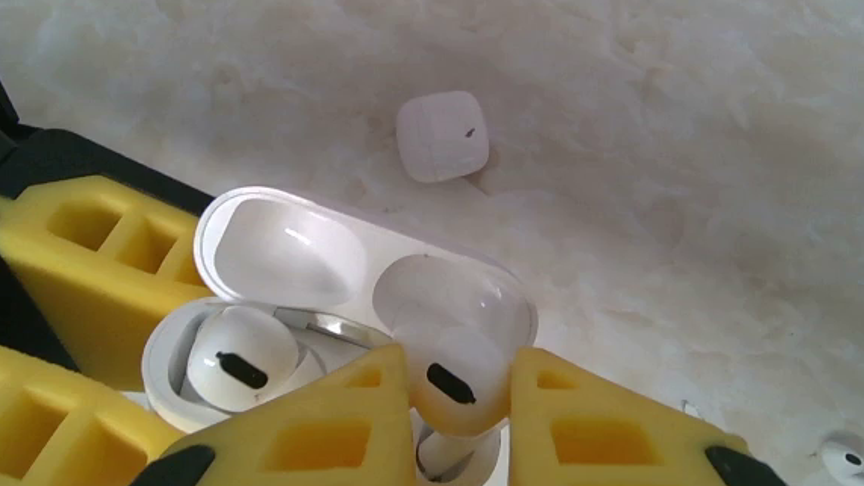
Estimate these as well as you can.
(1) Which way along the image's horizontal axis does the closed white rounded-square case @ <441, 133> need to go to meet the loose earbud? Reply with left or right.
Solution: right
(2) Is the closed white rounded-square case @ <441, 133> narrow enough to be grasped by fingers that can open only to 67 mm? Write 1 for yes and 0 for no.
Solution: 1
(3) With respect to the picture, does the closed white rounded-square case @ <441, 133> head down or up to reach the loose earbud?
Solution: down
